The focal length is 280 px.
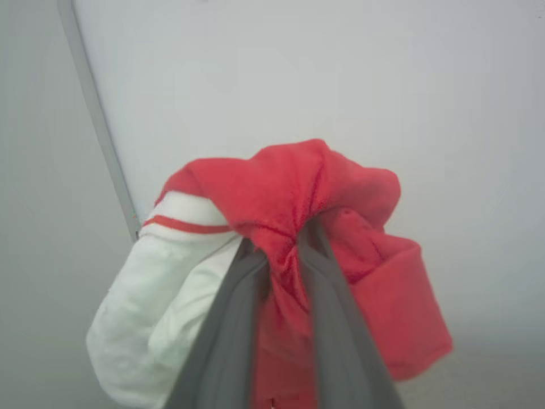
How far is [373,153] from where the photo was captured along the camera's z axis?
1.537 ft

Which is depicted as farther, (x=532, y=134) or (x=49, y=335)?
(x=49, y=335)

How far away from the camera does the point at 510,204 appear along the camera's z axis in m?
0.426

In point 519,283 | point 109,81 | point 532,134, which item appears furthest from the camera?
point 109,81

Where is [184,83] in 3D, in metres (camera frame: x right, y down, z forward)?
(-0.167, -0.230, 0.533)

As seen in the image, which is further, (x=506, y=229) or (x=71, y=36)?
(x=71, y=36)

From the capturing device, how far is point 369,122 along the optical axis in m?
0.453

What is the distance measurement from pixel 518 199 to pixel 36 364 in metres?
0.884

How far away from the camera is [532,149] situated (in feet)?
1.275

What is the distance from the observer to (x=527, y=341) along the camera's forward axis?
49.5 centimetres

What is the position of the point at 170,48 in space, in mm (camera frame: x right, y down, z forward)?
(-190, -289, 516)

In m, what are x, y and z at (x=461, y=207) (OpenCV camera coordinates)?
(0.328, 0.006, 0.452)

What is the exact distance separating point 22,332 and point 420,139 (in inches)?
29.37

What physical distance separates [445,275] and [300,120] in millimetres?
401

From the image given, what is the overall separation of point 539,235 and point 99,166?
2.801 feet

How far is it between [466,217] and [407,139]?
0.175 m

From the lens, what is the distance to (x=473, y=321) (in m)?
0.515

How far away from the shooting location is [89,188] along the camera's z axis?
0.593 m

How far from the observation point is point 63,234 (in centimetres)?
55.1

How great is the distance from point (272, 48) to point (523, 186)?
0.476 metres

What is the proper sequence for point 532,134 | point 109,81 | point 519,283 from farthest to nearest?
point 109,81
point 519,283
point 532,134

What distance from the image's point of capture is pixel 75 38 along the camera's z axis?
1.789 feet

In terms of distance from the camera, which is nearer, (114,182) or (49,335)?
(49,335)
